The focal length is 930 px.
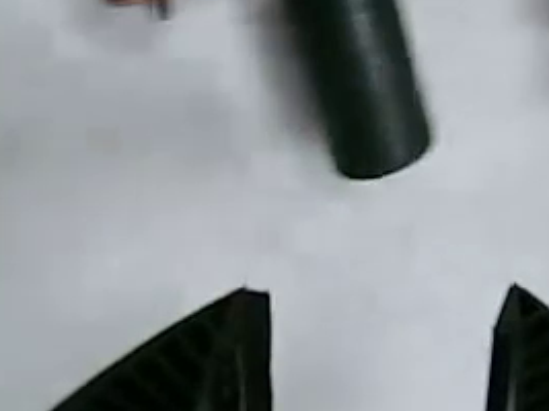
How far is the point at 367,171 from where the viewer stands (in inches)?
5.93

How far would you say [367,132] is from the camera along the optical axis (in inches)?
5.82

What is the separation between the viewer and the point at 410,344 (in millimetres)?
188

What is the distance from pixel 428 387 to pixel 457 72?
0.229ft

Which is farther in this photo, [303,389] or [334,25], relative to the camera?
[303,389]

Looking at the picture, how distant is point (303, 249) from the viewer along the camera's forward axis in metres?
0.177

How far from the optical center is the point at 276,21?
0.512 ft

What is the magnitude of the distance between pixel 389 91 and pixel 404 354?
0.066 metres

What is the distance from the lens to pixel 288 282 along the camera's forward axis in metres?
0.181

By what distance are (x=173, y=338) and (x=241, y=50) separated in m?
0.057

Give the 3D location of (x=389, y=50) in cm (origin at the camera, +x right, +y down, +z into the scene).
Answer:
(1.8, -2.4, 14.3)

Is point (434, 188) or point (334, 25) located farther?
point (434, 188)

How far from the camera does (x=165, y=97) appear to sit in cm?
16.3

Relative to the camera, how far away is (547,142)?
0.542 feet

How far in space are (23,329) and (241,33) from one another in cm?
7.6

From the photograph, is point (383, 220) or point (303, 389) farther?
point (303, 389)

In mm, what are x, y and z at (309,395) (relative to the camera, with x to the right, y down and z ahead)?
(7, 40, 195)

